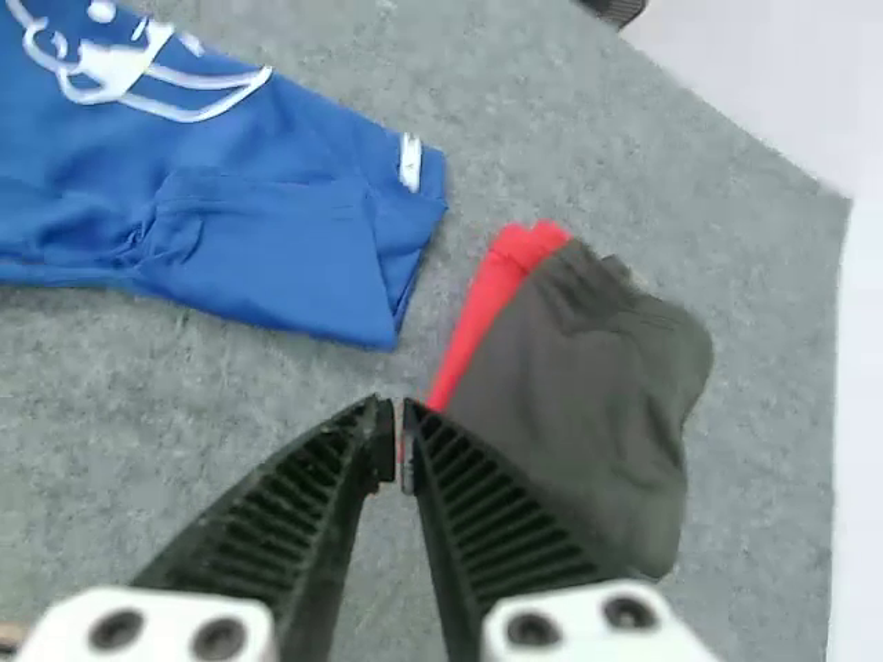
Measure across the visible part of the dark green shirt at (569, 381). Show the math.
Physical size ≈ 14.6 cm
Opposite edges: (490, 324), (684, 465)
Size in pixels = √((684 − 490)² + (465 − 324)²) = 240 px
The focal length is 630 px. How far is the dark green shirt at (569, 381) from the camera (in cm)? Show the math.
Distance from the camera = focal length × physical size ÷ size in pixels = 630 × 14.6 ÷ 240 = 38.3 cm
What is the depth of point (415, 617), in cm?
33.3
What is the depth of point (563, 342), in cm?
37.9
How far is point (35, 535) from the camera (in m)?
0.267
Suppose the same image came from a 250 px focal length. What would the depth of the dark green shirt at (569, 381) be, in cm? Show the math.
Distance from the camera = focal length × physical size ÷ size in pixels = 250 × 14.6 ÷ 240 = 15.2 cm
